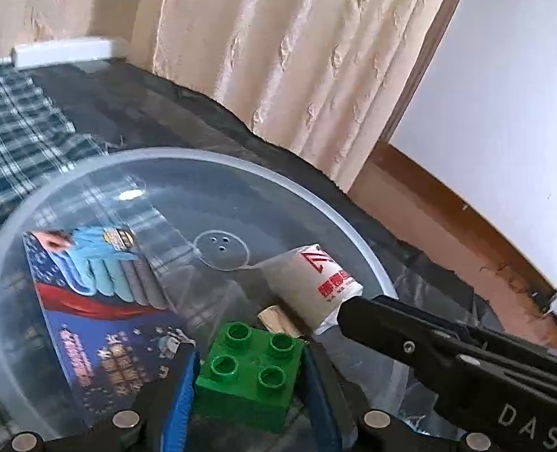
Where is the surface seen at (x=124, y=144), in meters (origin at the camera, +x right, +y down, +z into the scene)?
(-0.133, -0.075, 0.279)

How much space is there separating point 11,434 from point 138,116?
0.312 metres

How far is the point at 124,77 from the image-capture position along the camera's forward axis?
409mm

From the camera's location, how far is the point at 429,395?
188mm

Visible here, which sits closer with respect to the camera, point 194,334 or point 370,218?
point 194,334

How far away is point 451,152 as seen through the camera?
2.257 m

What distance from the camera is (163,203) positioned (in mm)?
239

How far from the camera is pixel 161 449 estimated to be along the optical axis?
0.061 m

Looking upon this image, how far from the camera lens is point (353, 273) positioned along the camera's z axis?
229mm

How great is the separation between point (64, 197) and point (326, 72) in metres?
0.848

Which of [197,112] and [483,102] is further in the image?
[483,102]

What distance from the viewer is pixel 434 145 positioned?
231.0 centimetres

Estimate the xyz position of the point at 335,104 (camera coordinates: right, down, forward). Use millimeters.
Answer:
(214, -449, 1218)

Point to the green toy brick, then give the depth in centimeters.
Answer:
(251,375), 10.4 centimeters

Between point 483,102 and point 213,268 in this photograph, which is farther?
point 483,102

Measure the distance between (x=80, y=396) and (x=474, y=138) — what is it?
8.461ft

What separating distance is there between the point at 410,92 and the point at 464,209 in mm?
926

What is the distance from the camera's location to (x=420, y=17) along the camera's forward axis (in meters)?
1.037
